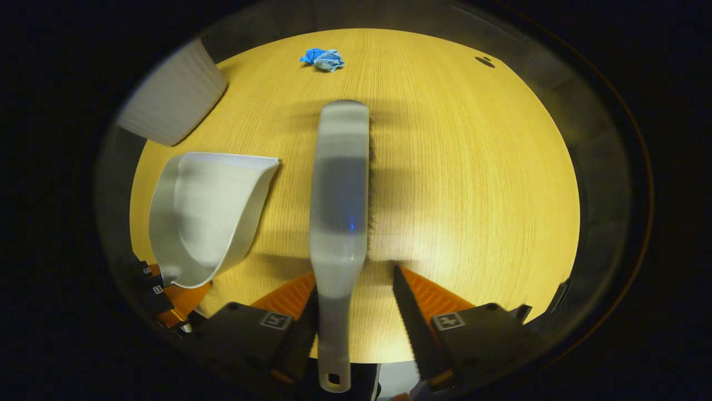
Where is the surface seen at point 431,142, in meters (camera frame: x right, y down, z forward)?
(0.075, -0.071, 0.159)

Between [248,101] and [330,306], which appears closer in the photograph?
[330,306]

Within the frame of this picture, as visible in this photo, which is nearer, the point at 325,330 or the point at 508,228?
the point at 325,330

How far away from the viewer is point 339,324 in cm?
9.8

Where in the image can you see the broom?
(340,184)

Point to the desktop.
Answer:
(473, 167)

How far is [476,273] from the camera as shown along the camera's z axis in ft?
0.459

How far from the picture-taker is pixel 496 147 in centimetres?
15.5

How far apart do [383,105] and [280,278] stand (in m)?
0.231

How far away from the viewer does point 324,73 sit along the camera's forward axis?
0.179 metres

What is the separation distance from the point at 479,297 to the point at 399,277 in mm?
113

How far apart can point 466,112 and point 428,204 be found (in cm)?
15.0

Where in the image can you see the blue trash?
(322,58)

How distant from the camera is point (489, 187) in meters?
0.150

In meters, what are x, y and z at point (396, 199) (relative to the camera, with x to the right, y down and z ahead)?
(0.034, -0.005, 0.153)

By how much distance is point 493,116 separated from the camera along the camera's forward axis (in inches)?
6.34

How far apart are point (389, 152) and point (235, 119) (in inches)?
8.24

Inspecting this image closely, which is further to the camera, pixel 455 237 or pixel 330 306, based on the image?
pixel 455 237

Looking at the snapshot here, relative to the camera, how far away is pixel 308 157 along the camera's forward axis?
162 mm

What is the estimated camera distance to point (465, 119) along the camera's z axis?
16.1 centimetres
